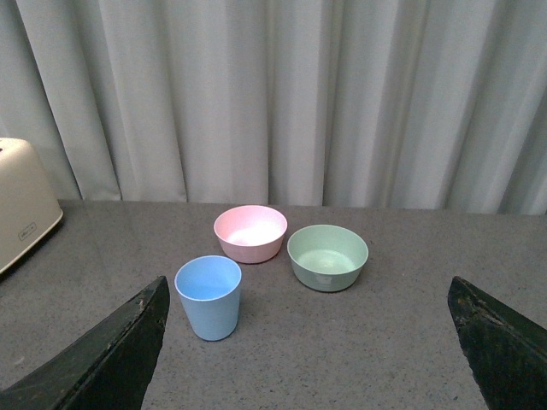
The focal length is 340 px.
Between the surface at 98,213 and the surface at 56,379, what's closest to the camera?
Out of the surface at 98,213 and the surface at 56,379, closest to the camera is the surface at 56,379.

Between the surface at 407,248 and the surface at 309,175, what's closest to the camera?
Out of the surface at 407,248 and the surface at 309,175, closest to the camera is the surface at 407,248.

Depth to the surface at 239,149, please. Measure in mm.
By my estimate, the surface at 239,149 is 644 mm from the camera.

